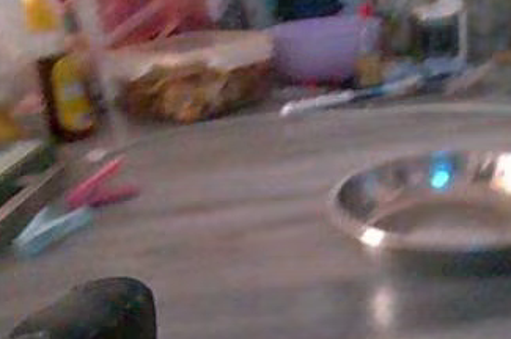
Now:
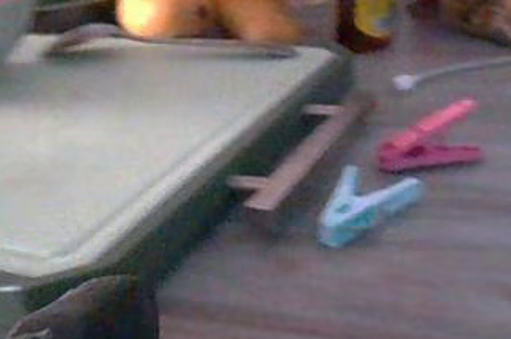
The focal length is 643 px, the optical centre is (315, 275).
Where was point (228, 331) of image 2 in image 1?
out of view
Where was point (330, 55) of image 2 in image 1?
[38, 145]
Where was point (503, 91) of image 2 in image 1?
[166, 152]
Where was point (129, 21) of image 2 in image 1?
out of view
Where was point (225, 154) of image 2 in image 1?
out of view
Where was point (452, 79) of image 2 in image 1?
[133, 149]
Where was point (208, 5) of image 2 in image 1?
out of view
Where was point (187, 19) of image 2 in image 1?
out of view
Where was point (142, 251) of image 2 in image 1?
out of view
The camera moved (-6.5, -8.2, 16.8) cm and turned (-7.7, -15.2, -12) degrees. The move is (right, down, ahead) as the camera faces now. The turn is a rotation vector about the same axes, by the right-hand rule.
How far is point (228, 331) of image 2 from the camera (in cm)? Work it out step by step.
Same point in image 1: out of view, so can't triangulate
Estimated depth ~ 22.2 cm
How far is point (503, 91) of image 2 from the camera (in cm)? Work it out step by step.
Same point in image 1: (166, 152)
Lens distortion: small
Without the rotation = (166, 152) rotated by (7.7, 15.2, 12) degrees = (374, 52)
Shift in x = 374 - 503 = -129 px
Pixels from centre = 374 - 315 = 59 px
Depth = (focal length * move right - pixels from centre * move ahead) / shift = (643 * (-6.5) - 59 * 16.8) / (-129) = (-4179.5 - 991.2) / (-129) = -5170.7 / (-129) = 40.1 cm
